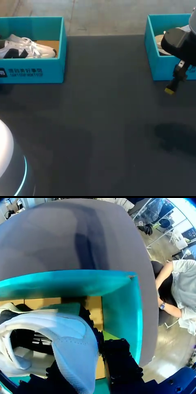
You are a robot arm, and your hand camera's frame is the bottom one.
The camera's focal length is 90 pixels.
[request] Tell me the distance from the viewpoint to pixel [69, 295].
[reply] 6.9 in
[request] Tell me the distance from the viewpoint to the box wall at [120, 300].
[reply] 5.0 in
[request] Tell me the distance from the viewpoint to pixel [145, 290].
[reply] 10.7 in
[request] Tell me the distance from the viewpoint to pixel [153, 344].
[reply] 10.4 in
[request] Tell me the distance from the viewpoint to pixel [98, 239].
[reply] 9.8 in
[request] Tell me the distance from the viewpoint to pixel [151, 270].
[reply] 11.6 in
